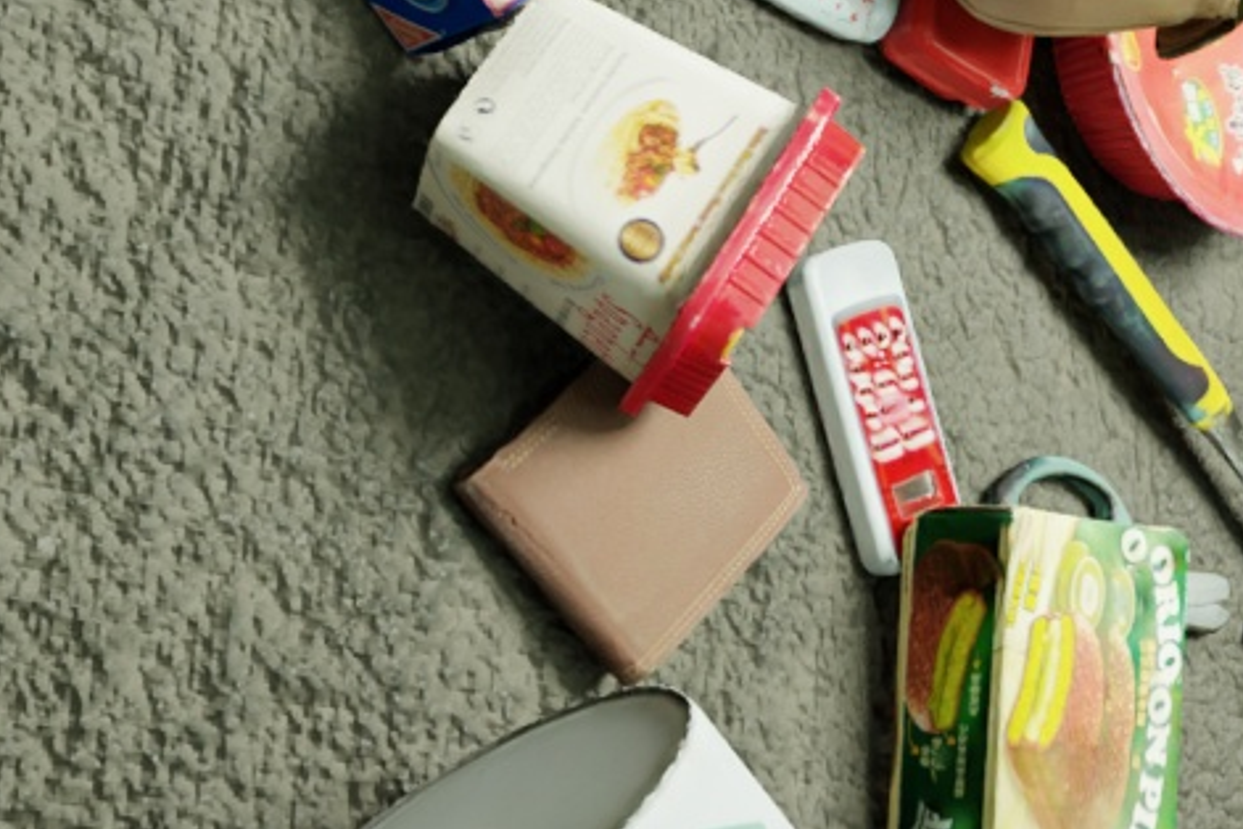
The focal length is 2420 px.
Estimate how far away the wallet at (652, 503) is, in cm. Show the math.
Edges: (540, 590), (755, 404)
Actual size across the view ≈ 10.6 cm
Apparent size = √((755 - 540)² + (590 - 404)²) = 284 px
Depth = focal length × actual size / apparent size = 2420 × 10.6 / 284 = 90.3 cm
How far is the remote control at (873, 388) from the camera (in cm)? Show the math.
Edges: (811, 256), (898, 570)
Actual size across the view ≈ 13.5 cm
Apparent size = √((898 - 811)² + (570 - 256)²) = 326 px
Depth = focal length × actual size / apparent size = 2420 × 13.5 / 326 = 100.2 cm
